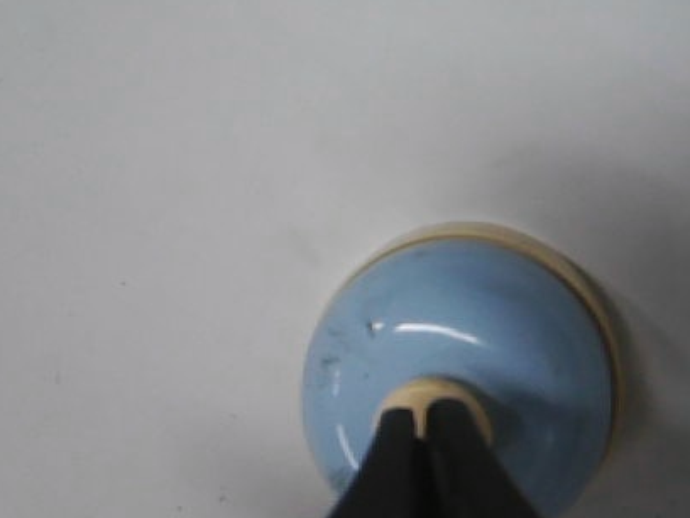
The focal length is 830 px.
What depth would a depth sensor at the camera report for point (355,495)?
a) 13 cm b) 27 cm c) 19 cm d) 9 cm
d)
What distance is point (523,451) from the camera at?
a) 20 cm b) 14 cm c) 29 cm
b)
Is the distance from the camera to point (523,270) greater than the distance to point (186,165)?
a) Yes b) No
b)
